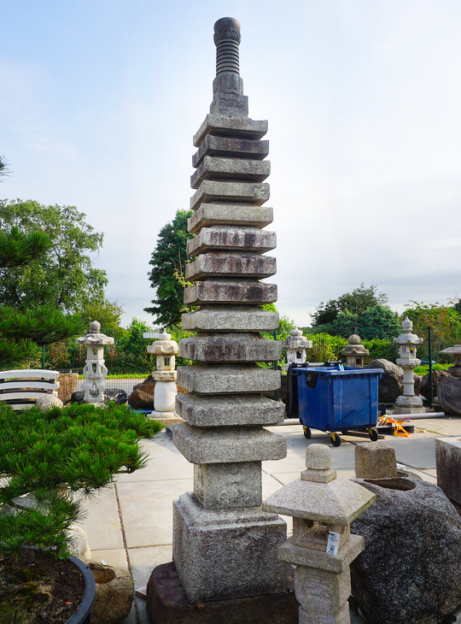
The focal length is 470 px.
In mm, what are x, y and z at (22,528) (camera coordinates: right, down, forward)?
(-885, 922, 2018)

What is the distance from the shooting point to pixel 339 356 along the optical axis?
20.4 meters

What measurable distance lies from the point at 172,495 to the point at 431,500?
3074 mm

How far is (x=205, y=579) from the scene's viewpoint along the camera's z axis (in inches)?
107

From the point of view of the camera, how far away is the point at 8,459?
2246mm

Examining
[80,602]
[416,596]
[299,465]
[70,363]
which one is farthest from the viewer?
[70,363]

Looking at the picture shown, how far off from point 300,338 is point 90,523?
7.91m

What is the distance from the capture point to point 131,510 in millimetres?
4793

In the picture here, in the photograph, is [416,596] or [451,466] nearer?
[416,596]

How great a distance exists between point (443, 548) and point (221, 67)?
3.43 metres

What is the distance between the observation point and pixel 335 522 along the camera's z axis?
2258mm

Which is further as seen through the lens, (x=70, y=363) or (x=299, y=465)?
(x=70, y=363)

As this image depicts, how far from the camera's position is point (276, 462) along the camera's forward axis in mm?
6676

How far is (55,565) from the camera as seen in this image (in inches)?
103

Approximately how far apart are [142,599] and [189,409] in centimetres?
141

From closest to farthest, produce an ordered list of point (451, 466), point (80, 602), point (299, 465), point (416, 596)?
1. point (80, 602)
2. point (416, 596)
3. point (451, 466)
4. point (299, 465)

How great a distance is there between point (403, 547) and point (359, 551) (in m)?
0.50

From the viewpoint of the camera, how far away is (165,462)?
6.80m

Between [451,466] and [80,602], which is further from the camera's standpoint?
[451,466]

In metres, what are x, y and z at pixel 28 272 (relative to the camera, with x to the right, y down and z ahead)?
(-11.41, -2.24, 26.77)

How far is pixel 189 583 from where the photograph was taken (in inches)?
107

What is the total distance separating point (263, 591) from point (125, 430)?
126 cm

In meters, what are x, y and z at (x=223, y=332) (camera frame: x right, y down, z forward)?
(-0.05, 0.14, 3.06)
